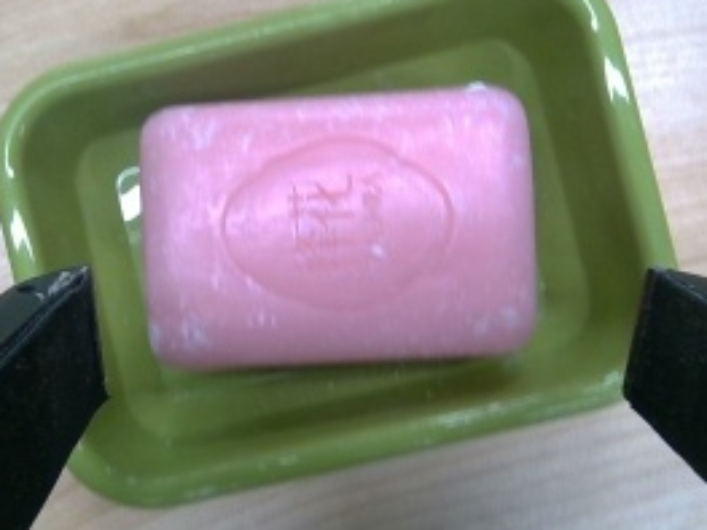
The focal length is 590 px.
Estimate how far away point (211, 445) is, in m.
0.127
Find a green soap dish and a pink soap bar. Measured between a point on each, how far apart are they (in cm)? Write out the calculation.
Green soap dish: pixel (592, 162), depth ≈ 12.1 cm
Pink soap bar: pixel (340, 224), depth ≈ 10.9 cm
Difference in the image plane ≈ 5.5 cm
Depth difference = 12.1 - 10.9 = 1.2 cm
Straight-line distance = sqrt(difference in the image plane^2 + depth difference^2) = sqrt(5.5^2 + 1.2^2) = 5.6 cm
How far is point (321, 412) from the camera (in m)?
0.132
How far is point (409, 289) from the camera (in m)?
0.109
